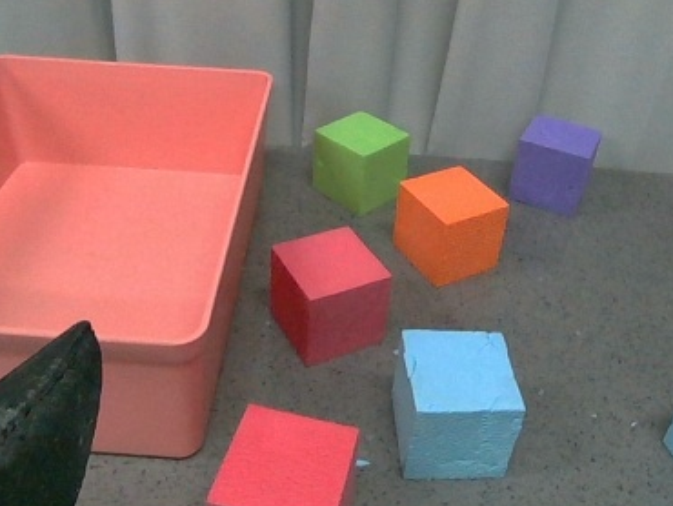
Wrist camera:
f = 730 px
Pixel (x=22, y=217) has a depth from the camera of 59.9 centimetres.
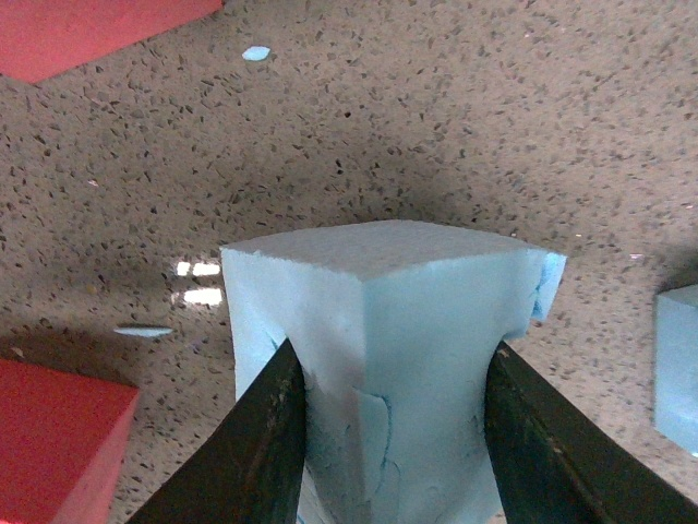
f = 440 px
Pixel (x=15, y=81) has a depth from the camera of 12.3 centimetres.
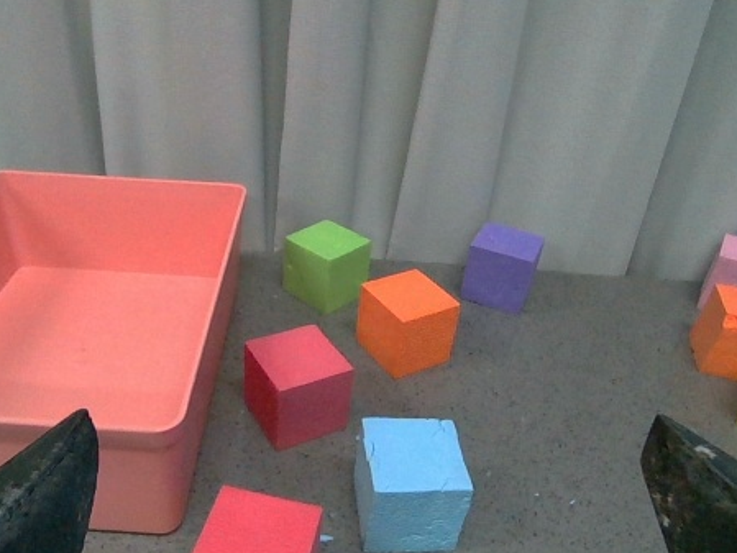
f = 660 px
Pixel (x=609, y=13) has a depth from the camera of 61.4 centimetres.
